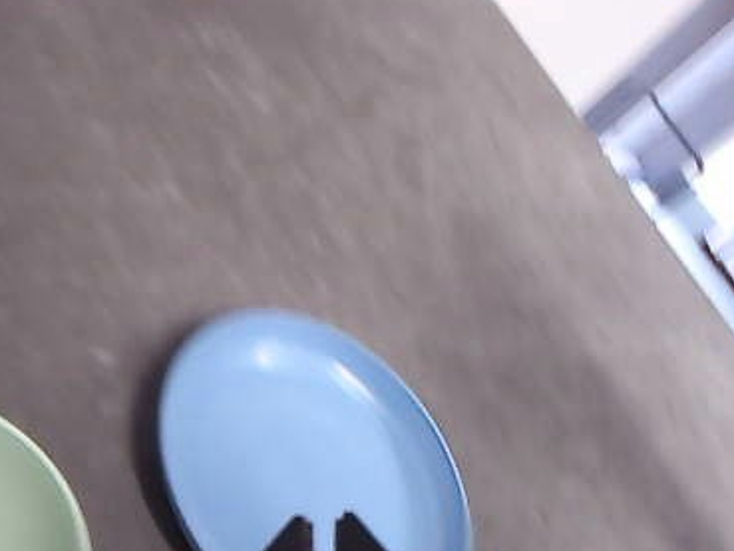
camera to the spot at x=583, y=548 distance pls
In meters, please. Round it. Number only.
0.62
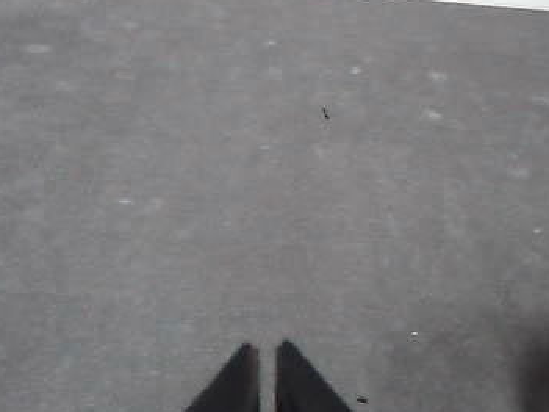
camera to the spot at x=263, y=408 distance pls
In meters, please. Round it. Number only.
0.26
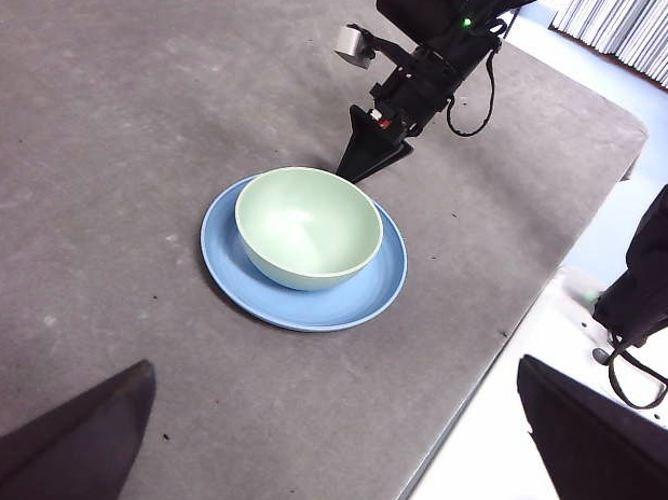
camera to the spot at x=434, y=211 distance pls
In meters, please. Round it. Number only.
0.58
